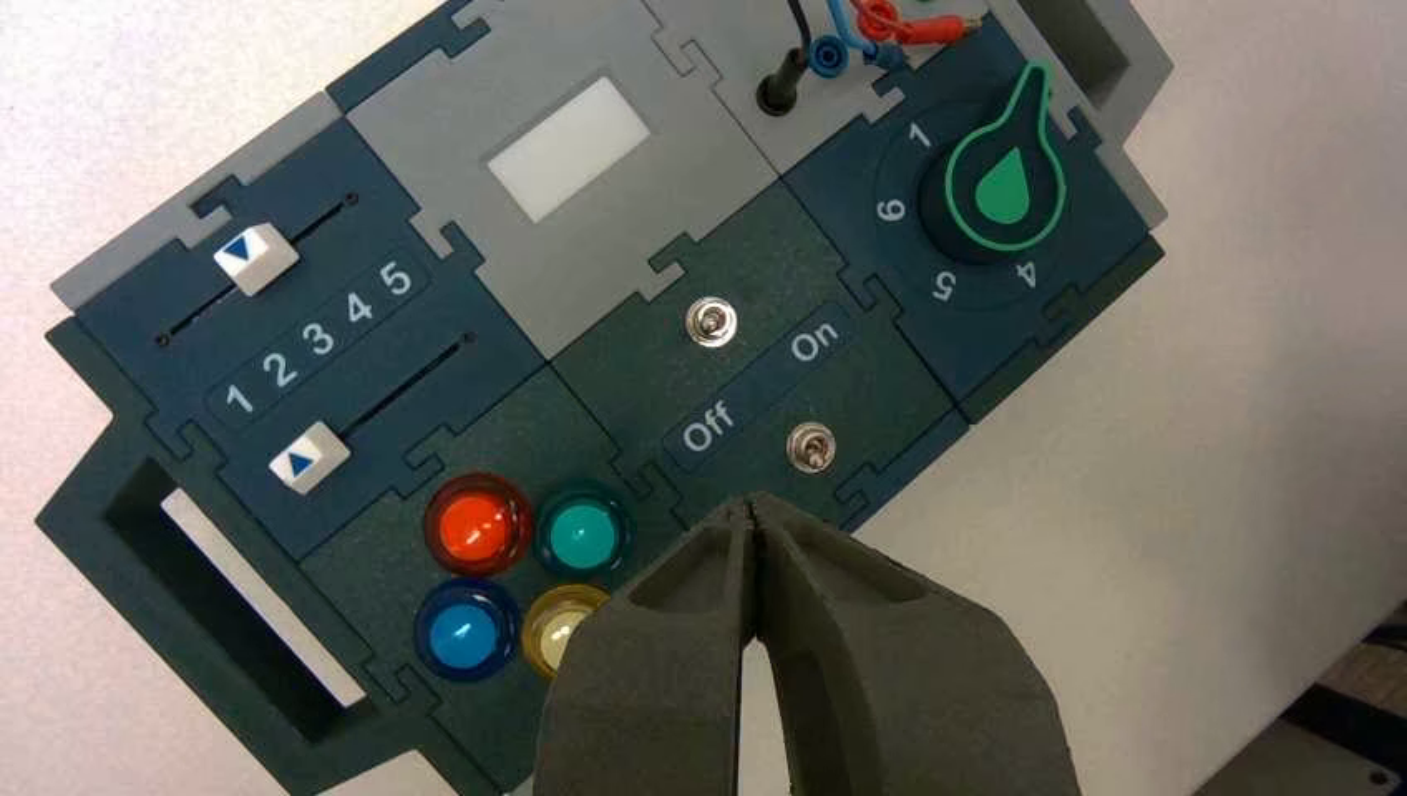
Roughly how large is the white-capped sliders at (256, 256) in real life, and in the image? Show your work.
True size: about 1.8 cm
Opposite edges: (230, 277), (282, 236)
Size in the image = sqrt((282 - 230)^2 + (277 - 236)^2) = 66 px
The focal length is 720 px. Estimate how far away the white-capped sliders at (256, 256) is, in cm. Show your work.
Distance = focal length * true size / size in the image = 720 * 1.8 / 66 = 19.6 cm
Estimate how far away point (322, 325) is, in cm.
21.4
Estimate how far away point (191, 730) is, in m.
0.243
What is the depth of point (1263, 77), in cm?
35.6
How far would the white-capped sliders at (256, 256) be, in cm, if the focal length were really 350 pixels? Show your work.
Distance = focal length * true size / size in the image = 350 * 1.8 / 66 = 9.5 cm
